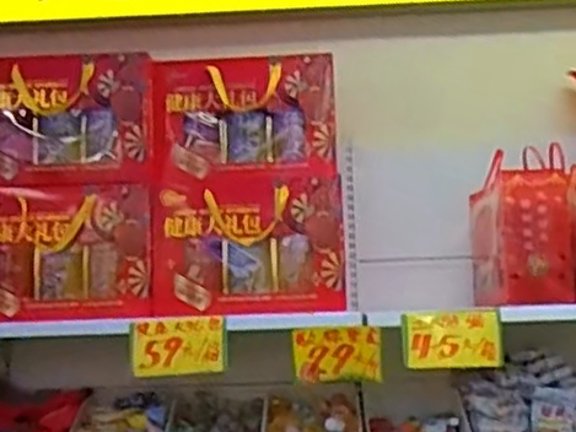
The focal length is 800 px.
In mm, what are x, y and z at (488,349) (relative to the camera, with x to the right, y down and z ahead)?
(413, 275, 1659)

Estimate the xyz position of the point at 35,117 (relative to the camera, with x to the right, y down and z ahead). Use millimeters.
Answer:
(-602, -235, 1909)

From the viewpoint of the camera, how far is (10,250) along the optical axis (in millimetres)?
1848

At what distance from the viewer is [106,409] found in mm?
1805

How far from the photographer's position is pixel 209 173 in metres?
1.92

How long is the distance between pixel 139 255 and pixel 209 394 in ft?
1.26

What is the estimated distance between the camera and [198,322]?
168.8 centimetres

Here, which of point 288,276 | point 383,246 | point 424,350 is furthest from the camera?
point 383,246

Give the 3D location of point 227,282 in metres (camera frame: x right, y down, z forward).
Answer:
(-0.134, 0.149, 1.788)

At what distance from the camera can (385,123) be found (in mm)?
2106

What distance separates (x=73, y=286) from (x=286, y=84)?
27.16 inches

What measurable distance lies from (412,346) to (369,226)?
566mm

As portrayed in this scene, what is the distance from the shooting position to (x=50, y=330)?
6.199 feet

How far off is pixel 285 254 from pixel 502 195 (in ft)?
1.62

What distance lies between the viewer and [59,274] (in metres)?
1.85

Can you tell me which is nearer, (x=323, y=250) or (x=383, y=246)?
(x=323, y=250)

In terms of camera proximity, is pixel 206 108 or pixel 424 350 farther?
pixel 206 108

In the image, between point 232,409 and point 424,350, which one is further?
point 232,409

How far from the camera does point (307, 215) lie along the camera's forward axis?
1.81 meters

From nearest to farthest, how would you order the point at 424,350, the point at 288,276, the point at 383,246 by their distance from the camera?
the point at 424,350, the point at 288,276, the point at 383,246

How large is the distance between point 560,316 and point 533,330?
225mm

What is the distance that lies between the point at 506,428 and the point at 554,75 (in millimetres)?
950

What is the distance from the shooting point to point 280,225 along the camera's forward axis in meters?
1.81
